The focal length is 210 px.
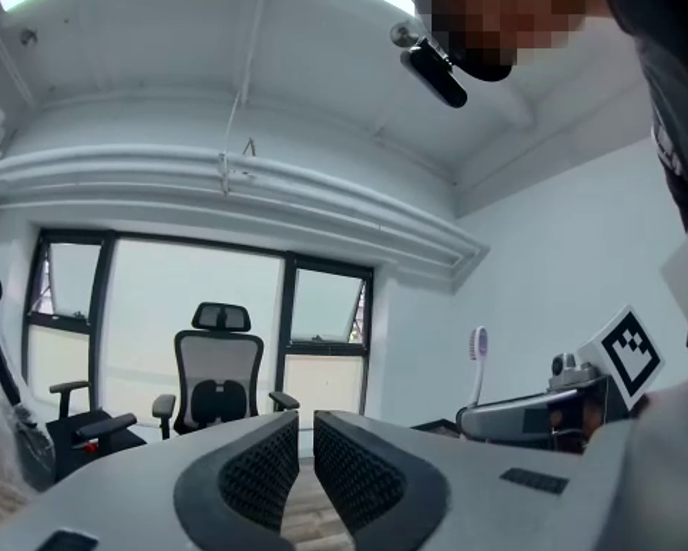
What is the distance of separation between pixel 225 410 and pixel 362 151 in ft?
8.341

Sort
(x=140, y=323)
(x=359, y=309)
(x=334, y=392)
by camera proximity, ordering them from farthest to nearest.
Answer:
(x=359, y=309), (x=334, y=392), (x=140, y=323)

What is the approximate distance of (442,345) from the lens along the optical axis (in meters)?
2.312

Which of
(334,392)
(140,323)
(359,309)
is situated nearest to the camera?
(140,323)

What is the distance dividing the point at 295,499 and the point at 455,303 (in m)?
2.498

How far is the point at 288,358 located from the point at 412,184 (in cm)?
227.3

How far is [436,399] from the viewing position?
2.154 m

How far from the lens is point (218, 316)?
1.147 metres

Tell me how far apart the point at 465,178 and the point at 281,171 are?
247.5 centimetres

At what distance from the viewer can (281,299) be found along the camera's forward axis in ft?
6.094

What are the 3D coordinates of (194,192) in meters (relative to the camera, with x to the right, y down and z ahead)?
(-1.111, -0.678, 1.385)

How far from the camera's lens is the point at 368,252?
6.805ft

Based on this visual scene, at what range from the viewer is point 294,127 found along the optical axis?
1.870 m

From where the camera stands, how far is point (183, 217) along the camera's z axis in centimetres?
138.3

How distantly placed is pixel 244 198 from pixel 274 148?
56.8cm

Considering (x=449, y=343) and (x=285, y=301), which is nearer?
(x=285, y=301)

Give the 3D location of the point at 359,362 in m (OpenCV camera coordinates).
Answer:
(0.182, 0.897, 2.142)

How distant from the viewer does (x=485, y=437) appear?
14.5 cm

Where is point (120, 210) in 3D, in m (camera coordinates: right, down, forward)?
(-1.712, -0.601, 1.146)

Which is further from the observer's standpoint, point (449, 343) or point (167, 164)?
point (449, 343)

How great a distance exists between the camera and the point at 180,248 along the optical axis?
1.604 m

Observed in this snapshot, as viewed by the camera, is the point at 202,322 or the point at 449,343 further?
the point at 449,343

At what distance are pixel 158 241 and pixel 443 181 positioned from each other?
3.324 metres
